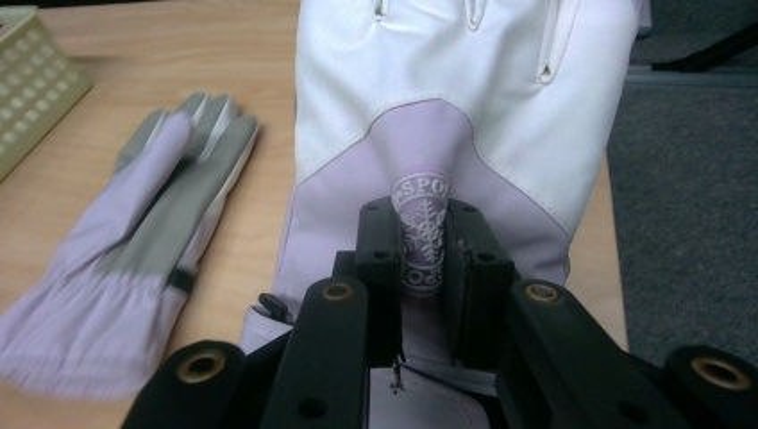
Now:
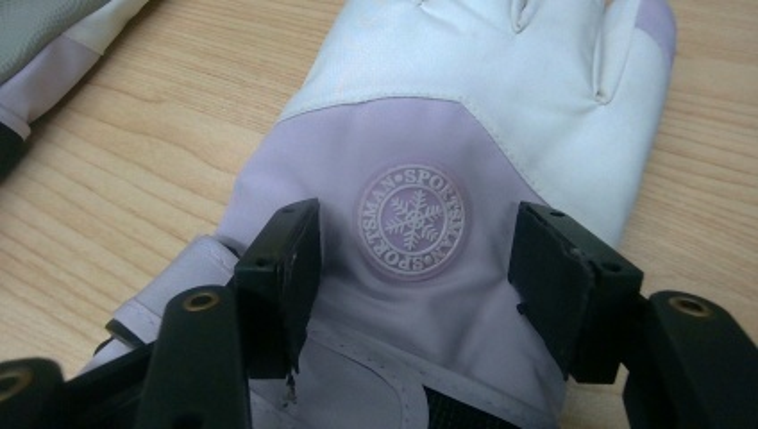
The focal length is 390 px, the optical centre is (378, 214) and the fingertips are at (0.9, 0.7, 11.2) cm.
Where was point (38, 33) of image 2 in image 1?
[194, 217]
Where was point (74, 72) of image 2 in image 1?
[210, 232]
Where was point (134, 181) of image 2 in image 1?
[259, 285]
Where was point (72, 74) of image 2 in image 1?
[209, 233]
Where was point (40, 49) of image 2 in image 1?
[197, 225]
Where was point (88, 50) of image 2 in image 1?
[215, 218]
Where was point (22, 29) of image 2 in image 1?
[187, 217]
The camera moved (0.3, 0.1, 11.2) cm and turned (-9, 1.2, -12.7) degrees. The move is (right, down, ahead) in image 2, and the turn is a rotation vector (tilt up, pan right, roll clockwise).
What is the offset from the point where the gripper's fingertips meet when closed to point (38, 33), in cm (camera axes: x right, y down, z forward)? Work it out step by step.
In image 1: (194, 217)
Lens distortion: small
With the camera's turn undone = (194, 217) rotated by (9, -1.2, 12.7) degrees = (191, 113)
Parallax in x = 191 - 38 = 153 px
Pixels from centre = 191 - 378 = -187 px
Depth = (focal length · move right - pixels from centre · move ahead) / parallax = (390 · 0.3 - (-187) · 11.2) / 153 = (117 - (-2094.4)) / 153 = 2211.4 / 153 = 14.5 cm
Right of the camera = (x - centre x) · depth / focal length = (38 - 378) · 14.5 / 390 = -12.6 cm
Down from the camera = (y - centre y) · depth / focal length = (33 - 214) · 14.5 / 390 = -6.7 cm
Offset = (right, down, depth) - fingertips = (-12.6, -6.7, 14.5) - (0.9, 0.7, 11.2) = (-13.5, -7.4, 3.3) cm
Between the fingers? no
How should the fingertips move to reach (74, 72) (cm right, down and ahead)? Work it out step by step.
In image 1: (210, 232)
Lens distortion: small
With the camera's turn undone = (210, 232) rotated by (9, -1.2, 12.7) degrees = (205, 132)
Parallax in x = 205 - 74 = 131 px
Pixels from centre = 205 - 378 = -173 px
Depth = (focal length · move right - pixels from centre · move ahead) / parallax = (390 · 0.3 - (-173) · 11.2) / 131 = (117 - (-1937.6)) / 131 = 2054.6 / 131 = 15.7 cm
Right of the camera ≈ -12.4 cm
Down from the camera ≈ -5.8 cm
Offset = (right, down, depth) - fingertips = (-12.4, -5.8, 15.7) - (0.9, 0.7, 11.2) = (-13.3, -6.5, 4.5) cm
Between the fingers? no
